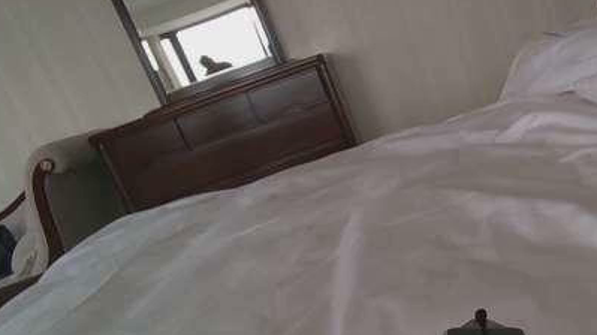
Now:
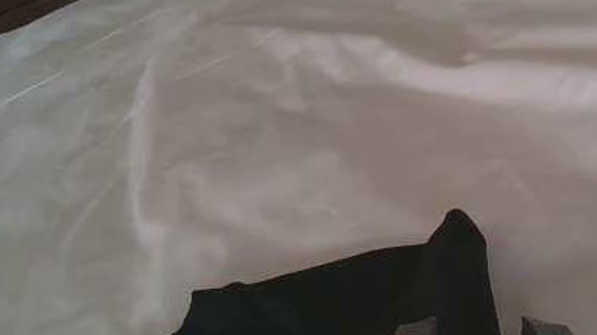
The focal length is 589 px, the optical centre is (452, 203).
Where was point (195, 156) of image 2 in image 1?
[395, 291]
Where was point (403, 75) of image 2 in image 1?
out of view
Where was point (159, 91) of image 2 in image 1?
[365, 236]
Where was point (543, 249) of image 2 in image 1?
out of view
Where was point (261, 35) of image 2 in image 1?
[458, 196]
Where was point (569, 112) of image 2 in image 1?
out of view
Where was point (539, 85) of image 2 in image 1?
out of view
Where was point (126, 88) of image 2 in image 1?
[333, 233]
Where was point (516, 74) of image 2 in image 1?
out of view
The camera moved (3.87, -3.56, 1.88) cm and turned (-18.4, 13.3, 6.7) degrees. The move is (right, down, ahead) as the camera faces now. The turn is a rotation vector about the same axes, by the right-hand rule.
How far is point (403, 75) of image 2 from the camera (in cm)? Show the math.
Same point in image 1: out of view, so can't triangulate
Depth by eye ~ 47.4 cm
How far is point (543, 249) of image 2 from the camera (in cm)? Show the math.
Same point in image 1: out of view, so can't triangulate
Depth by eye ~ 30.1 cm
